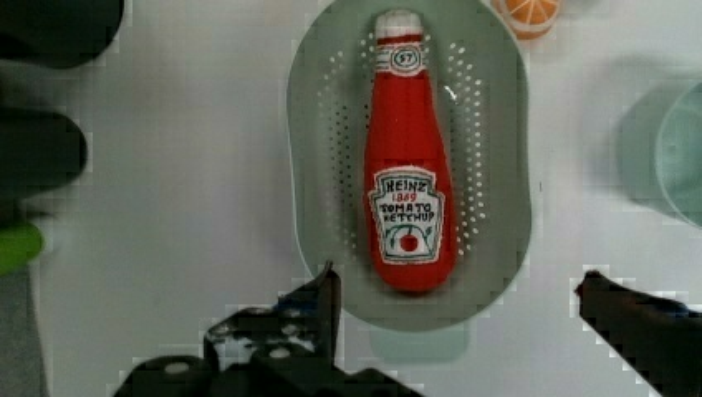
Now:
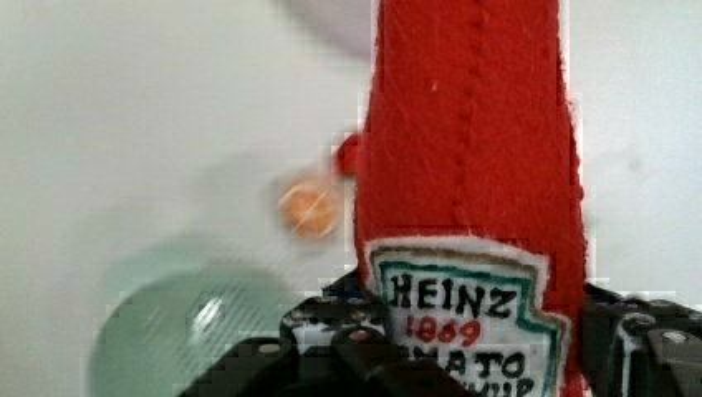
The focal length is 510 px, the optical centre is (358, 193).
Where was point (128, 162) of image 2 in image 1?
out of view
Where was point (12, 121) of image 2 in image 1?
out of view
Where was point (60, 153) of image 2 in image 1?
out of view
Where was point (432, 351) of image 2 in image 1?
moved
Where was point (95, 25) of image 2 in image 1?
out of view
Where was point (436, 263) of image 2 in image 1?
moved
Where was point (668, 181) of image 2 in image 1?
out of view
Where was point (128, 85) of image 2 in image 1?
out of view
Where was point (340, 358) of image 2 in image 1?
on the gripper
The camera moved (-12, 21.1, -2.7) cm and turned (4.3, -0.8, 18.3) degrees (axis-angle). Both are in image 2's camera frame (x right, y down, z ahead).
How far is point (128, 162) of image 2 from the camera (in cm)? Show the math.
Match in image 1: out of view, so can't triangulate
Depth ~ 44.9 cm
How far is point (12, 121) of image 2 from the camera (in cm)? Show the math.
Match in image 1: out of view, so can't triangulate
Depth ~ 45.4 cm
